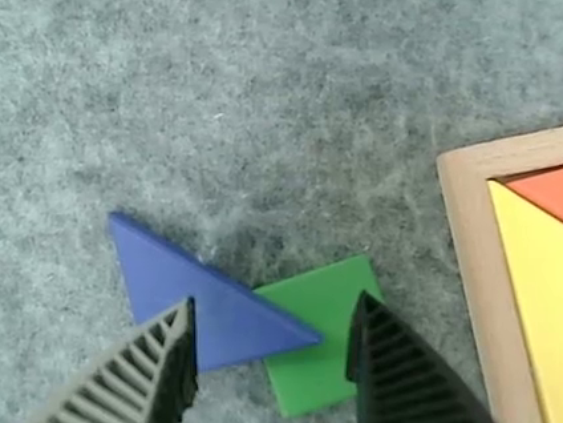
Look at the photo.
What's the distance to point column 248, row 125 from the camera position? [cm] -> 17.8 centimeters
How far away does point column 328, row 315 sit from the point where this was shot? [cm] -> 16.1 centimeters
Could you estimate how far point column 298, row 150 is from the camera? [cm] -> 17.7 centimeters
how far apart point column 328, row 315 and point column 319, row 39
[cm] -> 8.2 centimeters
Distance of point column 217, row 381 from the lens? [cm] -> 16.8 centimeters
How far is point column 319, row 39 from where the picture was taken? [cm] -> 18.2 centimeters
How far away does point column 550, row 131 sit from the point where this was shot? [cm] -> 17.3 centimeters
Is the gap between the camera and point column 292, row 394 smaller than 30 centimeters? -> yep
